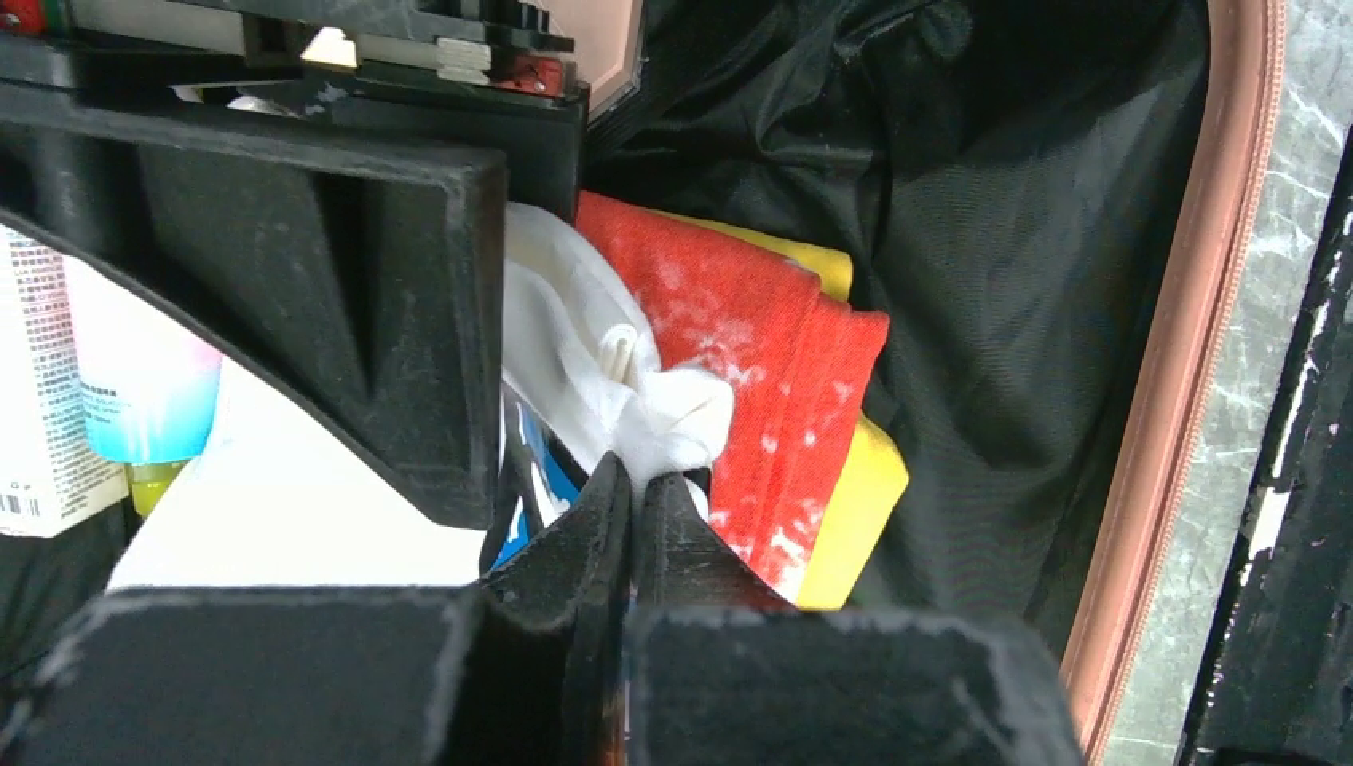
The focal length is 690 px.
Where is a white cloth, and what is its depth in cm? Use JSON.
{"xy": [618, 406], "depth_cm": 14.3}
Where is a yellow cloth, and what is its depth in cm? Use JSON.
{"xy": [871, 482], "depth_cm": 25.7}
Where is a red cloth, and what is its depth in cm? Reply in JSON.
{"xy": [744, 318], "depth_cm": 22.0}
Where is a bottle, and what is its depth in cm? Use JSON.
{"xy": [147, 363], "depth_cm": 23.2}
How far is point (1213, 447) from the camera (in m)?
0.306
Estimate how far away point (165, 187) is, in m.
0.107
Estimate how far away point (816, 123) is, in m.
0.254
